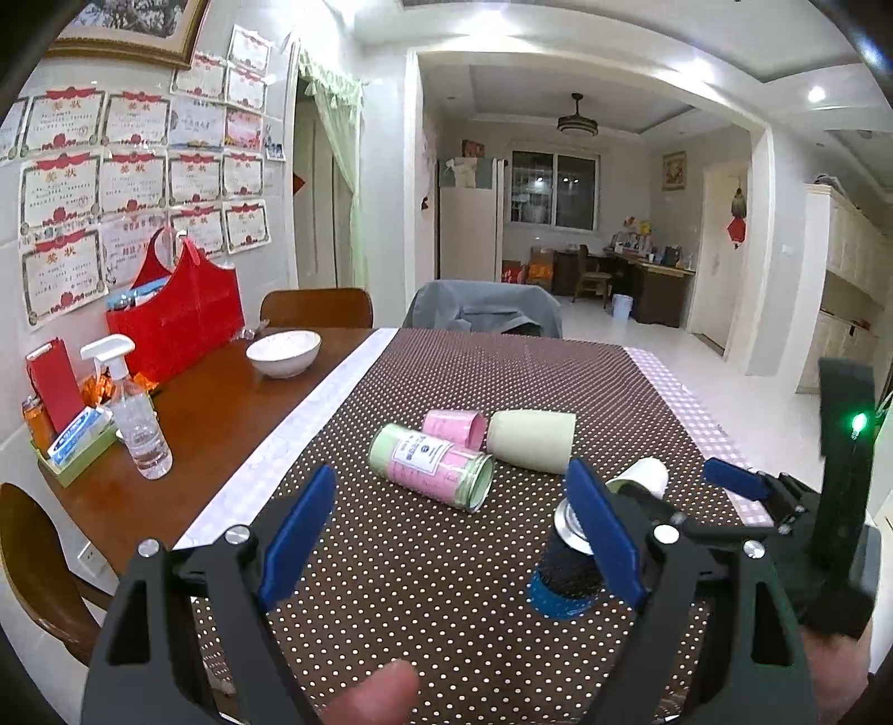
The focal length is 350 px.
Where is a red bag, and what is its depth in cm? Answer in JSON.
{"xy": [193, 315], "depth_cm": 70.7}
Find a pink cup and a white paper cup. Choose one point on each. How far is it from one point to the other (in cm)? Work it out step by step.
Pink cup: pixel (460, 426), depth ~ 43.0 cm
White paper cup: pixel (528, 439), depth ~ 39.8 cm
Gap across the image ~ 8.1 cm
Depth gap = 43.0 - 39.8 = 3.2 cm
Total distance = sqrt(gap across the image**2 + depth gap**2) = sqrt(8.1**2 + 3.2**2) = 8.7 cm
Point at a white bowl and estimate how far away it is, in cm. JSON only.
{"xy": [283, 361], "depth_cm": 61.8}
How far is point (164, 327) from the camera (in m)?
0.608
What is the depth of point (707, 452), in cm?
43.4
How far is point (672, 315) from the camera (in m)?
3.535
